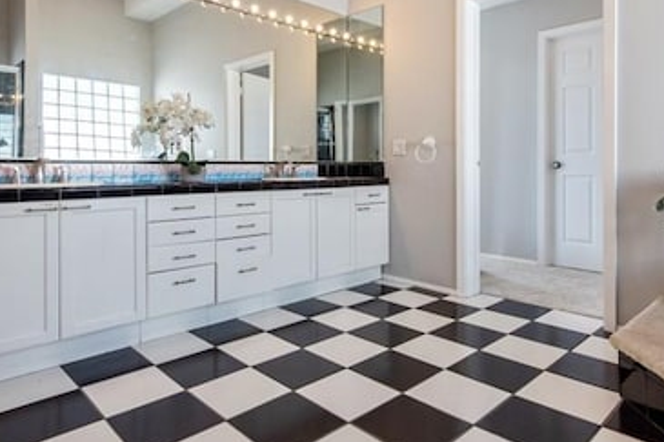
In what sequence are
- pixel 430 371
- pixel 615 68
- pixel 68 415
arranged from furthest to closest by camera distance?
pixel 615 68, pixel 430 371, pixel 68 415

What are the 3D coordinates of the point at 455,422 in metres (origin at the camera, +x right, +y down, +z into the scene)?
(0.43, 0.69, 1.74)

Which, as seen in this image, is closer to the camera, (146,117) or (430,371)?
(430,371)

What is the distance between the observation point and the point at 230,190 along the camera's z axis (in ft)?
8.76

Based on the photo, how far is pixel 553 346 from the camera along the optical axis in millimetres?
2452

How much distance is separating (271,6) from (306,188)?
1475 millimetres

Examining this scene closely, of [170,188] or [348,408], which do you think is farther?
[170,188]

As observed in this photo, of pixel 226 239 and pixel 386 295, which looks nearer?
pixel 226 239

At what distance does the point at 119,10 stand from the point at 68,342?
1875 millimetres

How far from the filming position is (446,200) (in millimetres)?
3382

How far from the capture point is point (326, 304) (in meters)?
3.15

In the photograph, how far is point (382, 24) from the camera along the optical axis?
362 centimetres

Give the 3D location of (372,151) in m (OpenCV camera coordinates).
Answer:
(0.32, -0.59, 3.82)

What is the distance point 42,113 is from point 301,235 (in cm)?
163

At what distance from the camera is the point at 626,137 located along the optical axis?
253cm

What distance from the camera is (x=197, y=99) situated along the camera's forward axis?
301cm

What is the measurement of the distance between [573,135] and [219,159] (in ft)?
10.7

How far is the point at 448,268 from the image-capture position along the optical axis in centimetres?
342

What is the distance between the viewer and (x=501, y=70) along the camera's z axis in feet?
15.3

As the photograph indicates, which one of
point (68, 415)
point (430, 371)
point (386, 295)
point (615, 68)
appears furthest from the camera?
point (386, 295)

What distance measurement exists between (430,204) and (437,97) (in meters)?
0.79

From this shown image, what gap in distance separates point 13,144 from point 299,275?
1.77 metres

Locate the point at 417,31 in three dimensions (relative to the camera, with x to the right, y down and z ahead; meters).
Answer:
(0.64, -1.44, 3.42)
